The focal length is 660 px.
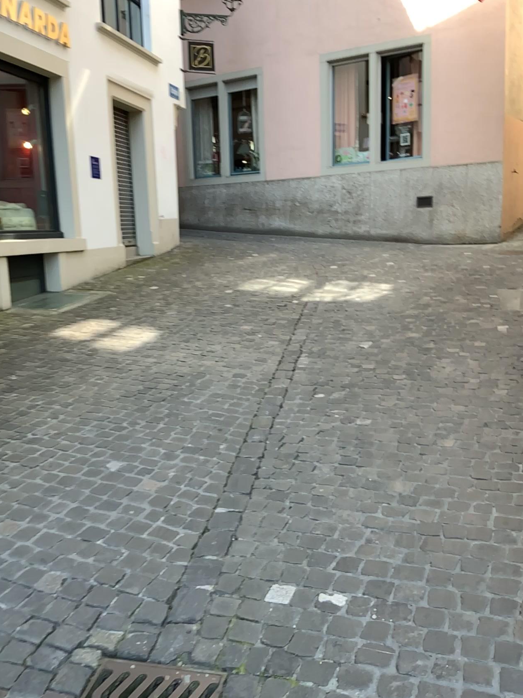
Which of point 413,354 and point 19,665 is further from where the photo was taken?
point 413,354

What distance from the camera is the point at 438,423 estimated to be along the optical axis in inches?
140

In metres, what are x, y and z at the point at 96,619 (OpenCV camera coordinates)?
(-0.54, 0.88, 2.19)

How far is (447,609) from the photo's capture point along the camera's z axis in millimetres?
2096

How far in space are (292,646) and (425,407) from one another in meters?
2.04

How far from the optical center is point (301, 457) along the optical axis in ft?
10.8

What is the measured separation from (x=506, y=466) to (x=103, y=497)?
1798 millimetres

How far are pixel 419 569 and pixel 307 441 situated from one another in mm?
1235

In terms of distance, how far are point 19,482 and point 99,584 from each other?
931 millimetres

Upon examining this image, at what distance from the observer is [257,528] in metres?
2.68

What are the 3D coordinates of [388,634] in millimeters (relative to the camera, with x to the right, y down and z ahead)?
(379, 851, 2014)

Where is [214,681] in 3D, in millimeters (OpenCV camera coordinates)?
(-134, 946, 1919)

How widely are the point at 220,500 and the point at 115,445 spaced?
82 centimetres

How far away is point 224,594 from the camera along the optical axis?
2.29 m

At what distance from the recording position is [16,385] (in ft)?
14.2

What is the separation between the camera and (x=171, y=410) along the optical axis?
396 centimetres

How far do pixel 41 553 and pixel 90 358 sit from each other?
2581 mm

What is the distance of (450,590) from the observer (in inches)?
85.9

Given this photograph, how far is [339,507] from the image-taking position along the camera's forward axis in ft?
9.14
